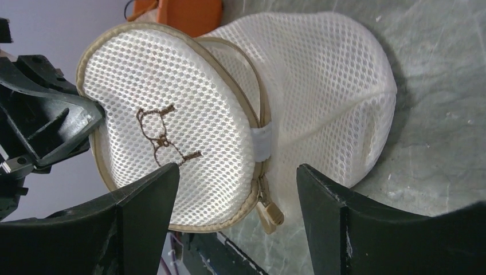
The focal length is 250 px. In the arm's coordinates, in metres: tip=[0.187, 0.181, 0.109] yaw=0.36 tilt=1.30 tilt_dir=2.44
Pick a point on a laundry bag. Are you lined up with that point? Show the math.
Laundry bag: pixel (294, 73)
Spot straight below the gripper: (336, 167)
Error right in the image ≈ -0.028 m
Error up in the image ≈ 0.082 m
Image right, in the arm's axes = (cos(yaw), sin(yaw)) = (cos(0.36), sin(0.36)) = (0.936, 0.352)
Image up, in the arm's axes = (-sin(yaw), cos(yaw)) = (-0.352, 0.936)
Move = error right * image right + error up * image up = -0.028 * (0.936, 0.352) + 0.082 * (-0.352, 0.936) = (-0.055, 0.067) m
New position = tip + move = (0.187, 0.181) + (-0.055, 0.067) = (0.132, 0.248) m
Distance to move = sqrt((-0.055)^2 + 0.067^2) = 0.087 m
Lined up (within 0.02 m)? 0.087 >= 0.02, so no
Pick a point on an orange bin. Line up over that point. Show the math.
Orange bin: pixel (191, 15)
Spot straight below the gripper: (336, 167)
Error right in the image ≈ -0.222 m
Error up in the image ≈ 0.235 m
Image right, in the arm's axes = (cos(yaw), sin(yaw)) = (cos(0.36), sin(0.36)) = (0.936, 0.352)
Image up, in the arm's axes = (-sin(yaw), cos(yaw)) = (-0.352, 0.936)
Move = error right * image right + error up * image up = -0.222 * (0.936, 0.352) + 0.235 * (-0.352, 0.936) = (-0.291, 0.142) m
New position = tip + move = (0.187, 0.181) + (-0.291, 0.142) = (-0.104, 0.323) m
Distance to move = sqrt((-0.291)^2 + 0.142^2) = 0.324 m
Lined up already (within 0.02 m)? 0.324 >= 0.02, so no
